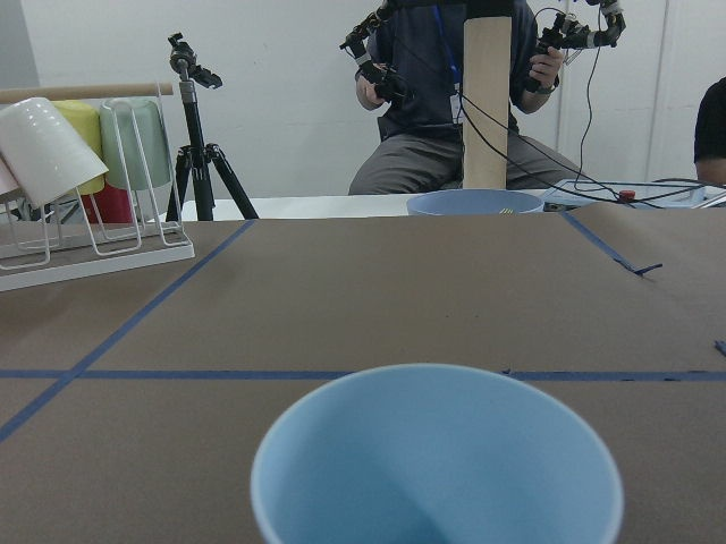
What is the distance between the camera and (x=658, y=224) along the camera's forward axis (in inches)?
23.51

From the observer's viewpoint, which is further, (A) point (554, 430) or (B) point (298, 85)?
(B) point (298, 85)

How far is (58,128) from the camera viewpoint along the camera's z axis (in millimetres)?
477

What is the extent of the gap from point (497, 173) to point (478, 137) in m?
0.096

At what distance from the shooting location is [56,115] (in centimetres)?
48.1

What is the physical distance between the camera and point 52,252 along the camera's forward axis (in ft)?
1.935

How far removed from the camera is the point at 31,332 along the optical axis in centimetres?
39.7

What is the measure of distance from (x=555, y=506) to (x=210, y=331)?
0.301 m

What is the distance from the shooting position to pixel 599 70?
234.6 centimetres

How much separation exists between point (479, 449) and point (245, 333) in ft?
0.847

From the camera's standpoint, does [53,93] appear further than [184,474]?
Yes

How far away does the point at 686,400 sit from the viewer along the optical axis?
0.907 feet

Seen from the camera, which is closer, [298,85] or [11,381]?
[11,381]

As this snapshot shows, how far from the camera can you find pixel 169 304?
0.439m

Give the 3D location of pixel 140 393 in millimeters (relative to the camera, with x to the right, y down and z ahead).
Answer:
(-131, 70, 309)

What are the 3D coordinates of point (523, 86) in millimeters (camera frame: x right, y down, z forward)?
(474, -559, 1565)

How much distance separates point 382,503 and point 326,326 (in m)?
0.234

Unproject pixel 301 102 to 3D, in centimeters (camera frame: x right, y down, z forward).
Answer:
(-29.3, -81.0, 247.5)

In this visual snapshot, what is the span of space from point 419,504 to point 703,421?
0.184 meters

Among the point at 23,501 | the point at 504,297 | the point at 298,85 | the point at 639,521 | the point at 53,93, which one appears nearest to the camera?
the point at 639,521

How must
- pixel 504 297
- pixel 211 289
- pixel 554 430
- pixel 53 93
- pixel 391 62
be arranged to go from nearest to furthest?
pixel 554 430, pixel 504 297, pixel 211 289, pixel 53 93, pixel 391 62

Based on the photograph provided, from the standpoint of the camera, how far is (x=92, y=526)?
0.705ft

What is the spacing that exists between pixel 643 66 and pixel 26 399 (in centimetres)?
266.7
